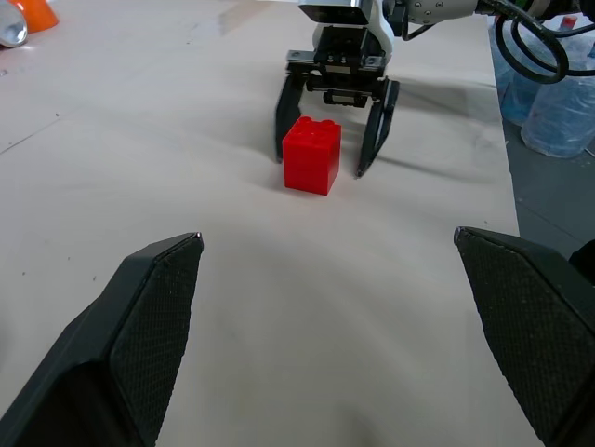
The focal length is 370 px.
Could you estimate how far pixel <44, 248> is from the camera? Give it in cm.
21.1
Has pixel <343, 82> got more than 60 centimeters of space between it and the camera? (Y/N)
N.
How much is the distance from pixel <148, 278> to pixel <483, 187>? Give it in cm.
24.9
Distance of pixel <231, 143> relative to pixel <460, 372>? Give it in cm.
22.4
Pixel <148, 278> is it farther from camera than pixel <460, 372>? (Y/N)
N.
